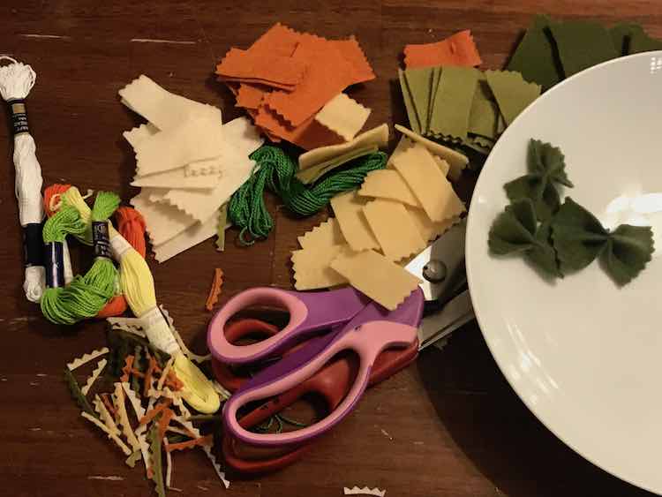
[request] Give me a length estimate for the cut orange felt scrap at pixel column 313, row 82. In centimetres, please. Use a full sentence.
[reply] The real-world length of the cut orange felt scrap at pixel column 313, row 82 comes to approximately 5.5 cm.
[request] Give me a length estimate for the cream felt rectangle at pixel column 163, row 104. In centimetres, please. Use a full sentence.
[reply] The real-world length of the cream felt rectangle at pixel column 163, row 104 comes to approximately 6.7 cm.
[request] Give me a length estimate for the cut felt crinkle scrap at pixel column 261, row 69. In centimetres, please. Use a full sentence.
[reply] The real-world length of the cut felt crinkle scrap at pixel column 261, row 69 comes to approximately 5.4 cm.
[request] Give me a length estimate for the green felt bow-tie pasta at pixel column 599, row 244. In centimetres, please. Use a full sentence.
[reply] The real-world length of the green felt bow-tie pasta at pixel column 599, row 244 comes to approximately 6.0 cm.
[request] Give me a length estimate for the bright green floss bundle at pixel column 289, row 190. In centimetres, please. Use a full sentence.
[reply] The real-world length of the bright green floss bundle at pixel column 289, row 190 comes to approximately 10.1 cm.
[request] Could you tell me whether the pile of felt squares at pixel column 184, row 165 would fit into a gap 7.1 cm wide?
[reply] No.
